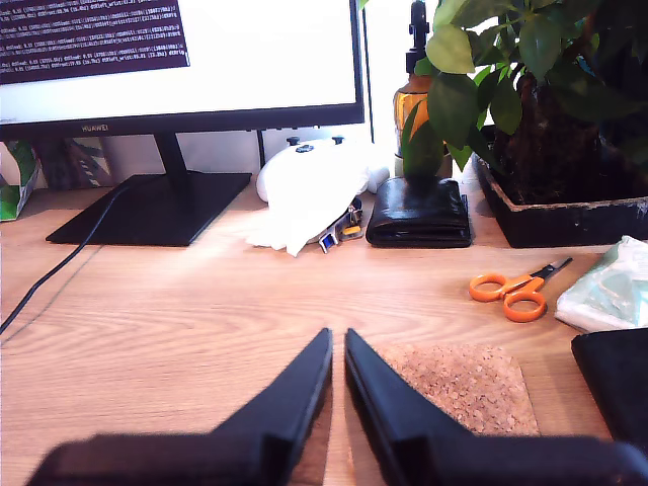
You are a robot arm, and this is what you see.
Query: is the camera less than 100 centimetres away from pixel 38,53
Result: Yes
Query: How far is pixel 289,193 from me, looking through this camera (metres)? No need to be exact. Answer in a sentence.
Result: The estimated depth of pixel 289,193 from the camera is 0.47 metres.
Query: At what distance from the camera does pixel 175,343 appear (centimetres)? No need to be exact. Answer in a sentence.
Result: The depth of pixel 175,343 is 35 centimetres.
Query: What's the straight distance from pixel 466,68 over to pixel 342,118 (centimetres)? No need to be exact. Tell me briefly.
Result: Straight-line distance, pixel 466,68 to pixel 342,118: 11 centimetres.
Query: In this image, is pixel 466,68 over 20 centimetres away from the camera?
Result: Yes
